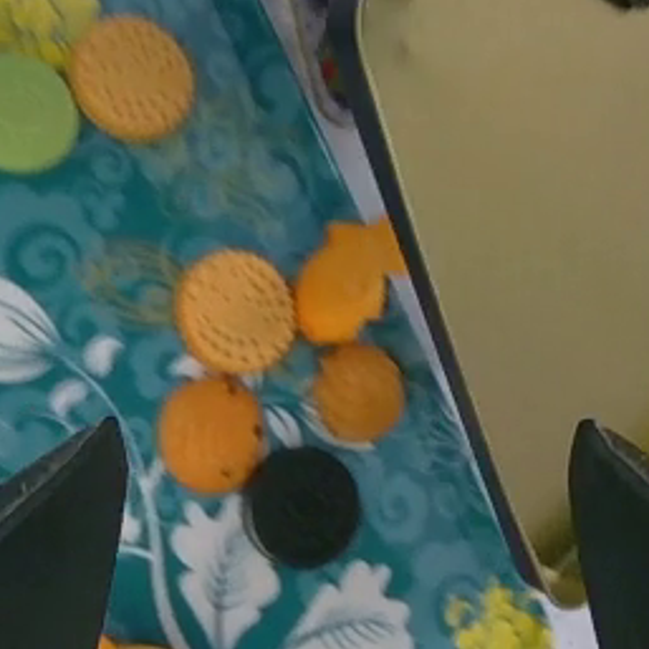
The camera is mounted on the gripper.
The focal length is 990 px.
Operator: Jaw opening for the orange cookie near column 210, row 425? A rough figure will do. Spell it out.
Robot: Four centimetres.
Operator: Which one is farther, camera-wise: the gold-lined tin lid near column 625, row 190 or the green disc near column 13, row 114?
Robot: The green disc.
